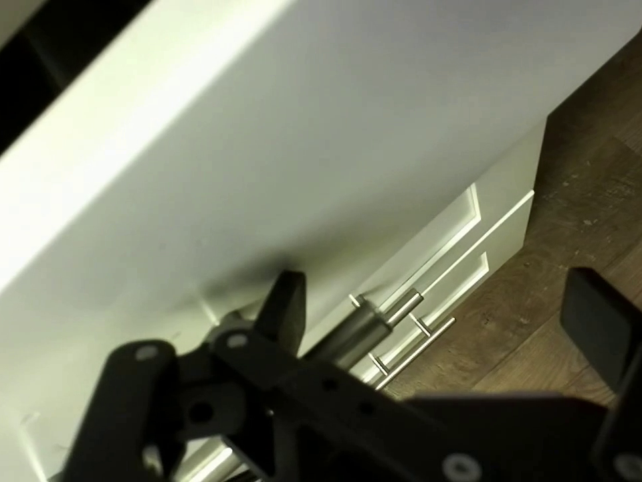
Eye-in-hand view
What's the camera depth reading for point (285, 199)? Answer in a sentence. From where the picture was taken, point (285, 199) is about 129 millimetres away.
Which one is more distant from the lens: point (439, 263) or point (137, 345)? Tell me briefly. For point (439, 263) versus point (137, 345), the deeper object is point (439, 263).
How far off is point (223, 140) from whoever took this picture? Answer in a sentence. From the viewpoint of this photo, point (223, 140) is 102 millimetres away.
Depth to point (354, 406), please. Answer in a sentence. The distance between the camera and point (354, 406) comes out to 85 millimetres.
